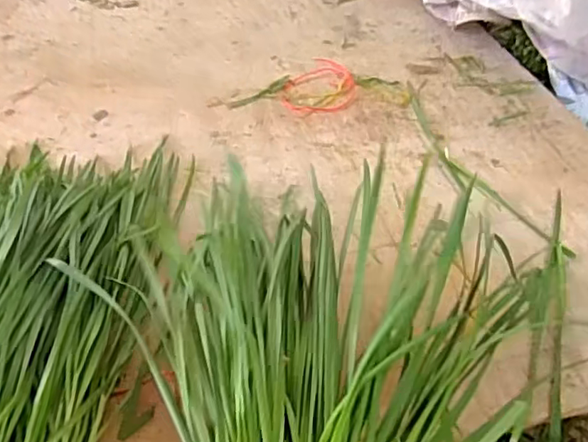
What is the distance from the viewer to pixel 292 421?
0.359 meters

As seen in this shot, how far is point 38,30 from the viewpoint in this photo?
2.978 feet

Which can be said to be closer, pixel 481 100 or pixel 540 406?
pixel 540 406

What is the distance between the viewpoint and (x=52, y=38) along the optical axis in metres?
0.889

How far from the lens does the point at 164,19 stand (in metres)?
0.935

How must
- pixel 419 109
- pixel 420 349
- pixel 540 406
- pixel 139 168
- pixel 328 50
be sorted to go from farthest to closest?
pixel 328 50
pixel 419 109
pixel 139 168
pixel 540 406
pixel 420 349

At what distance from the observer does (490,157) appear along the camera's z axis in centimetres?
67.9

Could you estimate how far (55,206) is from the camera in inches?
23.43

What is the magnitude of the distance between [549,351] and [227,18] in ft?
2.358

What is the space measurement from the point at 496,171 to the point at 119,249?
430mm

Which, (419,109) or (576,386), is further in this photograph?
(419,109)

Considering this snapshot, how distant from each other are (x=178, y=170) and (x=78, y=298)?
0.226m

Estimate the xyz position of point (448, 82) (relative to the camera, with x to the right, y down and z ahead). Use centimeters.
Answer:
(21.3, -19.1, 78.3)

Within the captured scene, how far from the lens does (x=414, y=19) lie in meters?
0.913

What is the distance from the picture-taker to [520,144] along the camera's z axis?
0.693 metres

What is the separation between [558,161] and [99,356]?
1.777 feet

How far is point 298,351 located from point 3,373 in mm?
224

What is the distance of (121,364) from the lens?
1.584 ft

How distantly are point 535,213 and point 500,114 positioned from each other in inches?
7.20

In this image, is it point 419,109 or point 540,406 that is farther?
point 419,109

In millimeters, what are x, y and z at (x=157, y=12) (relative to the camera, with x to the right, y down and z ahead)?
(-229, -349, 950)

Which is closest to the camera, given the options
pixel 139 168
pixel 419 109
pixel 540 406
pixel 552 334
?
pixel 540 406

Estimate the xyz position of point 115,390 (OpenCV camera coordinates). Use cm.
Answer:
(-14.6, 13.8, 46.3)
